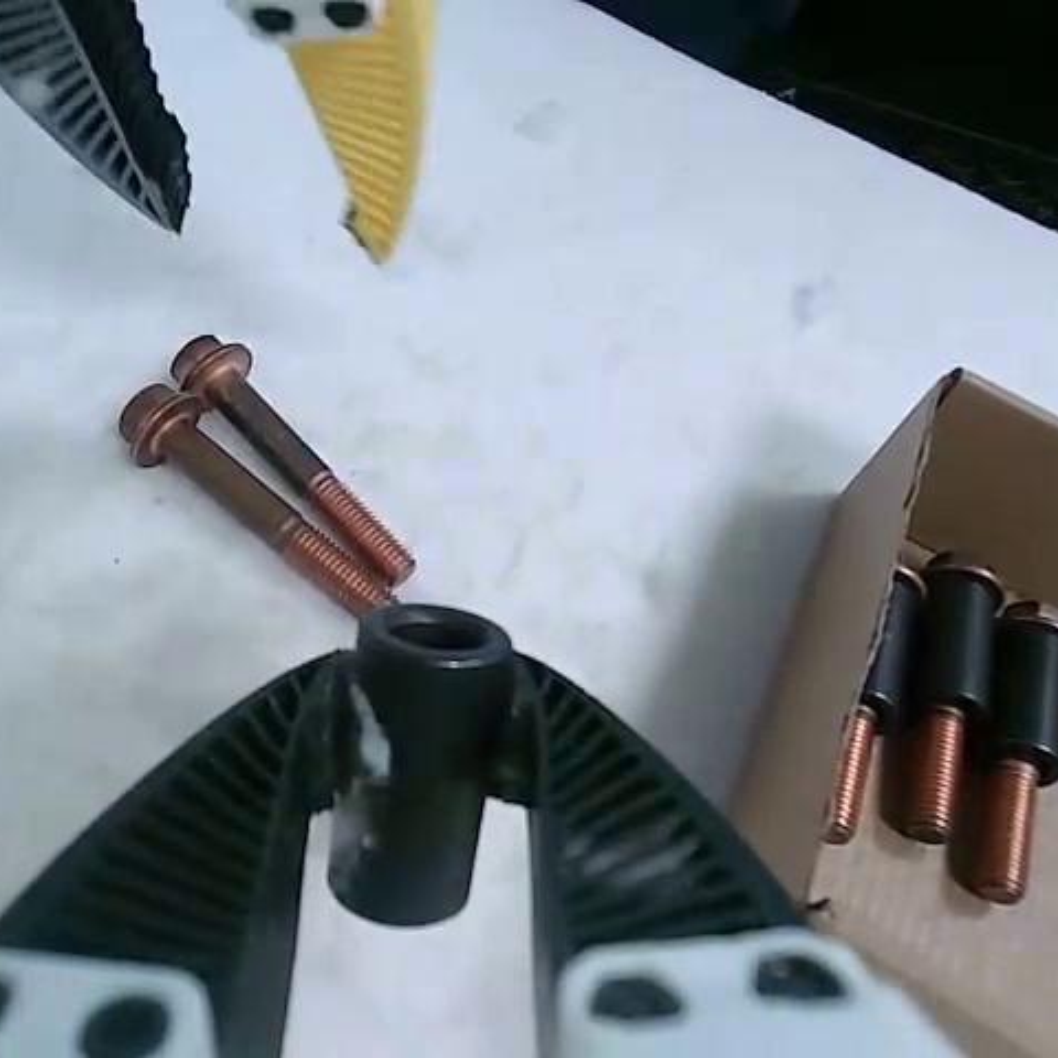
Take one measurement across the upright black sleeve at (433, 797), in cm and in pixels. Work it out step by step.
True size: about 4.2 cm
Edges: (433, 605), (433, 924)
Apparent size = 924 - 605 = 319 px
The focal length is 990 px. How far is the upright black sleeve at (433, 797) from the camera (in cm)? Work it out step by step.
Depth = focal length * true size / apparent size = 990 * 4.2 / 319 = 13.0 cm
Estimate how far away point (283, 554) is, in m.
0.22
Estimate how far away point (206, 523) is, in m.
0.22
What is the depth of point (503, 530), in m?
0.24
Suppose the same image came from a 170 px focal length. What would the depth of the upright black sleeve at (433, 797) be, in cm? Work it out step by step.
Depth = focal length * true size / apparent size = 170 * 4.2 / 319 = 2.2 cm
